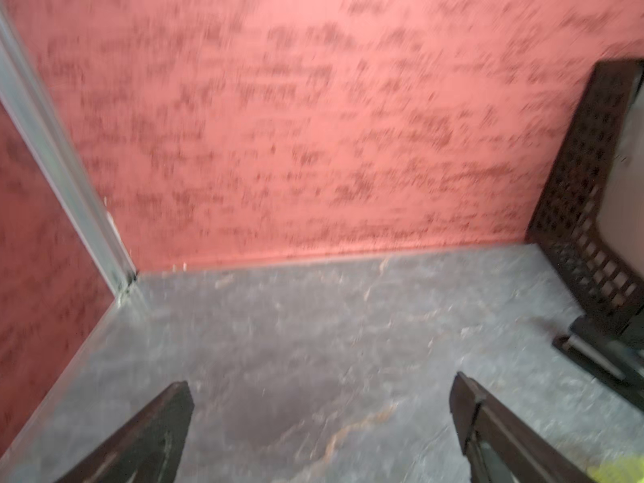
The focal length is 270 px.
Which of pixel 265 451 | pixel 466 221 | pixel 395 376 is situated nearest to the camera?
pixel 265 451

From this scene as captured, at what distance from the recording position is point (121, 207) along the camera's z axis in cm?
45.4

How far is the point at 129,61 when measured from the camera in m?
0.351

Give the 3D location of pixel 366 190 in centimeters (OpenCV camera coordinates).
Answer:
(7.6, -8.3, 46.5)

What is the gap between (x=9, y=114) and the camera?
0.334 metres

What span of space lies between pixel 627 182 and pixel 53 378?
0.807 m

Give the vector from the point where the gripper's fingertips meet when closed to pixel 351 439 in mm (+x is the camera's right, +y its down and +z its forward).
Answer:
(29, 136, 177)

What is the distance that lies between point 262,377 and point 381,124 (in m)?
0.369

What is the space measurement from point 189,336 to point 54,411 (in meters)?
0.148

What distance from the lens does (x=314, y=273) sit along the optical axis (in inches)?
18.72

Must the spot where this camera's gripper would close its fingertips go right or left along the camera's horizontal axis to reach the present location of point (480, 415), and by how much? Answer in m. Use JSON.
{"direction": "right", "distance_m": 0.046}

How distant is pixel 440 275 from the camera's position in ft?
1.512

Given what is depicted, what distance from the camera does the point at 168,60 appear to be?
0.353 metres

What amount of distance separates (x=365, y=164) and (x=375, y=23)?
0.567ft

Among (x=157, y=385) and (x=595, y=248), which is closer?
(x=157, y=385)

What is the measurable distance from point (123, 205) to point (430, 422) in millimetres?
529

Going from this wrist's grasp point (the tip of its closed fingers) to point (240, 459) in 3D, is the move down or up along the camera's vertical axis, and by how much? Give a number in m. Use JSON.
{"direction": "down", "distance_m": 0.146}

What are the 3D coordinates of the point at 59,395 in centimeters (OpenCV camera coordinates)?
(-30.8, 16.9, 31.9)

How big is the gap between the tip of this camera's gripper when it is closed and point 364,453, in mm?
223

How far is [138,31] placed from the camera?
1.101ft

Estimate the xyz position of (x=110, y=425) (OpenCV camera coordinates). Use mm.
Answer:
(-225, 184, 290)

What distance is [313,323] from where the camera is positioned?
0.389 m

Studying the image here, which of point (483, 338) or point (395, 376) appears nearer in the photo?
point (395, 376)

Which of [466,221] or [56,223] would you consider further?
[466,221]

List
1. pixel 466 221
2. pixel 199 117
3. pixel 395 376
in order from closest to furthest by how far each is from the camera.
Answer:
pixel 395 376, pixel 199 117, pixel 466 221

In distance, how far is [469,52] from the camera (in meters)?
0.374

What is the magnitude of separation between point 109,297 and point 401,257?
1.674ft
